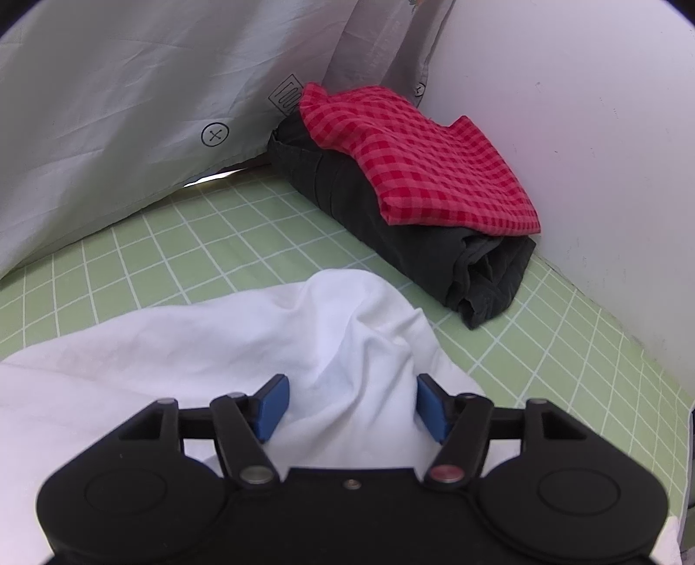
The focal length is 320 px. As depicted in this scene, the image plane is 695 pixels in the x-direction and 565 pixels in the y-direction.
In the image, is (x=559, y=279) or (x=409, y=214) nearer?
(x=409, y=214)

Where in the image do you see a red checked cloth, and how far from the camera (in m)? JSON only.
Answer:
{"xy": [416, 166], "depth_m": 0.222}

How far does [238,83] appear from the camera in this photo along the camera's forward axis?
0.24 metres

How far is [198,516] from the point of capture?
4.1cm

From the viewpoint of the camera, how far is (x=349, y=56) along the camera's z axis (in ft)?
1.00

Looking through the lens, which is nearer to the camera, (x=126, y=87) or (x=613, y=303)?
(x=126, y=87)

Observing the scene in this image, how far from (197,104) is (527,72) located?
387 millimetres

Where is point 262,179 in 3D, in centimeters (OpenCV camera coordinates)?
(-11.7, -15.6, 37.9)

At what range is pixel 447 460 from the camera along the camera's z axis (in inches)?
2.39

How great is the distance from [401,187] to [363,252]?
0.361 ft

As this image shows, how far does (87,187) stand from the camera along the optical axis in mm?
209

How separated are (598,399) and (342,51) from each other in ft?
1.52

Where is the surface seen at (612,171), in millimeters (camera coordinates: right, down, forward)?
(309, -157, 273)

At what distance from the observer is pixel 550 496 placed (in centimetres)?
4.3

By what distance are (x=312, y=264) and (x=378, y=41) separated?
11.53 inches

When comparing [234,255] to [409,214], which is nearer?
[409,214]

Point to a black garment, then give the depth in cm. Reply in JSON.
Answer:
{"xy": [412, 243], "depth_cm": 24.8}

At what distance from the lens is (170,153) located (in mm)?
253

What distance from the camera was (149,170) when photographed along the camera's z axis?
0.824 ft
